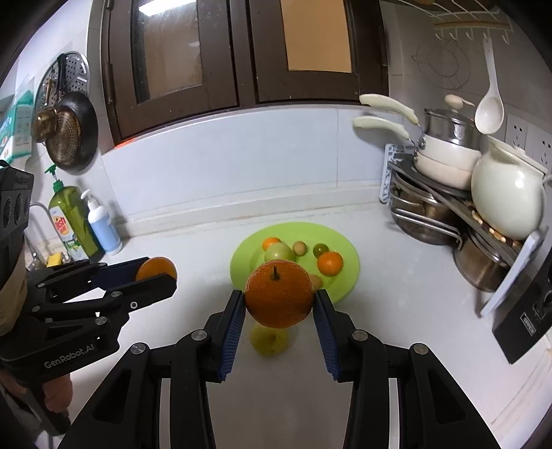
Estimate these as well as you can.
The picture puts the spot at column 269, row 362 at a depth of 23.7 cm.
The picture puts the spot at column 177, row 152 at a depth of 41.3 cm.
Comparing the spot at column 320, row 282 with the spot at column 346, row 63, the object at greater depth is the spot at column 346, row 63.
Between the spot at column 319, row 108 and the spot at column 461, row 247, the one lying at greater depth is the spot at column 319, row 108.
The spot at column 313, row 325 sits 27.6 cm from the camera.
From the spot at column 269, row 362 to the spot at column 319, row 108 it is 47.9 cm.
Taking depth into account, the spot at column 313, row 325 and the spot at column 461, row 247 are 32.7 cm apart.
